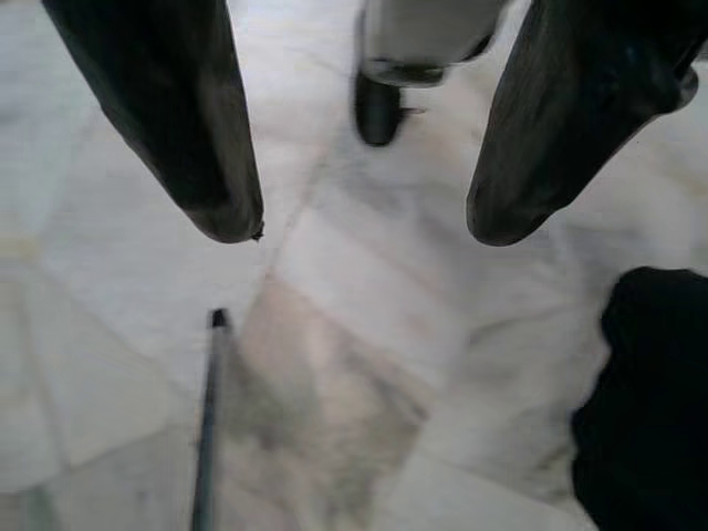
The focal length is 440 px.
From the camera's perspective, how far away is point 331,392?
0.65 m

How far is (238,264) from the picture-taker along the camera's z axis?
0.63 m

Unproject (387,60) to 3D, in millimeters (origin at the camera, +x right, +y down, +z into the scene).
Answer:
(25, -161, 333)

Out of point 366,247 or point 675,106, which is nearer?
point 675,106

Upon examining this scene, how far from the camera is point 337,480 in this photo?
2.161 feet

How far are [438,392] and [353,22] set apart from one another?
1.771 feet

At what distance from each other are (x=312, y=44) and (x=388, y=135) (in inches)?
6.55

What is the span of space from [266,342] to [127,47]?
57.8 centimetres

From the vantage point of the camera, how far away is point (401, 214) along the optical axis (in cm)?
62.9

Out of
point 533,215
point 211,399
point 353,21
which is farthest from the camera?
point 353,21

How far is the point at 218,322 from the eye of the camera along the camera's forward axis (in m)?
0.61

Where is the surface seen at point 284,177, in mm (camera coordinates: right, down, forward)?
(-98, -135, 625)

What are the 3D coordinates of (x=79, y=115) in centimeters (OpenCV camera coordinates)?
(-39.3, -22.5, 62.5)

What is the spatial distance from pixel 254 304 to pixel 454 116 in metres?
0.39

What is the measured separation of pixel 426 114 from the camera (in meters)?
0.62

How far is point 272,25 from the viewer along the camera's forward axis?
1.995 ft

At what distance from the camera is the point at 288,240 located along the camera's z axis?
631 mm

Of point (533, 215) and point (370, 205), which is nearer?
point (533, 215)

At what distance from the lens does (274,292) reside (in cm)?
63.6

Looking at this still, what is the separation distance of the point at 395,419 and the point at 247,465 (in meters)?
0.23

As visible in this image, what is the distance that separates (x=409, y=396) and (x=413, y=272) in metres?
0.18

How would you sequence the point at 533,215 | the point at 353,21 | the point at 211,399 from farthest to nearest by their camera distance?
the point at 353,21, the point at 211,399, the point at 533,215
